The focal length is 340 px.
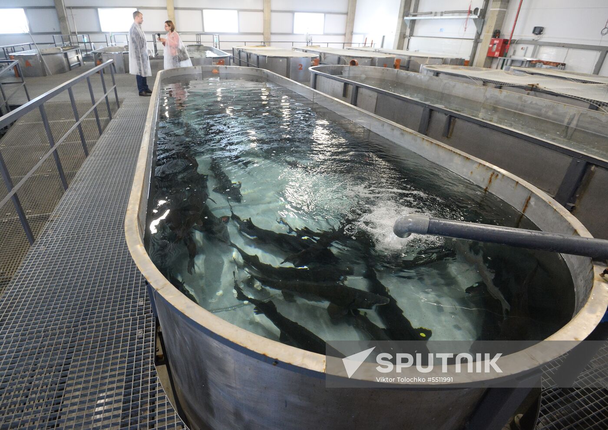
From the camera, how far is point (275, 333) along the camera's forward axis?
5.88ft

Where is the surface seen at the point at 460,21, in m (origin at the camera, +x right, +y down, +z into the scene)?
(5.95, -7.39, 12.78)

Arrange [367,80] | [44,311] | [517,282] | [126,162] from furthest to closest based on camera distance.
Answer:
1. [367,80]
2. [126,162]
3. [517,282]
4. [44,311]

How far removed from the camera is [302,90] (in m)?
6.32

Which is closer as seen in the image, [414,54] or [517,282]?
[517,282]

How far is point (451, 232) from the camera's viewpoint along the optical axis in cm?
121

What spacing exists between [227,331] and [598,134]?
5.65 m

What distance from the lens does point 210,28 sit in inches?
727

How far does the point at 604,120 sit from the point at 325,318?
491 cm

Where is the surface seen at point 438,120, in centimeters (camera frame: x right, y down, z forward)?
(186, -130, 463)

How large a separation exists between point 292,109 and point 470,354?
498 cm

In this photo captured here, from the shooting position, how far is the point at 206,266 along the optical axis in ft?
7.45

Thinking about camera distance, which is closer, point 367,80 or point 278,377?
point 278,377

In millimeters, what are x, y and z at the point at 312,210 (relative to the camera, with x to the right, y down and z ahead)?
(78, -40, 2918)

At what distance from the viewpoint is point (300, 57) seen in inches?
375

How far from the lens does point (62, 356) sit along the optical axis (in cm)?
159

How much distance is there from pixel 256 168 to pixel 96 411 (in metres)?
2.71

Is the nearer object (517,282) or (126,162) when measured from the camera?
(517,282)

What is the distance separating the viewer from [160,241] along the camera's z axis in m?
2.35

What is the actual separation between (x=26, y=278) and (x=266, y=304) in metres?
1.45

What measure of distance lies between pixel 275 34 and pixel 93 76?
40.6 ft

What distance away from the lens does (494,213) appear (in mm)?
2664

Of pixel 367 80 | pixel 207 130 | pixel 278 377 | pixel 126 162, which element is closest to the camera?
pixel 278 377
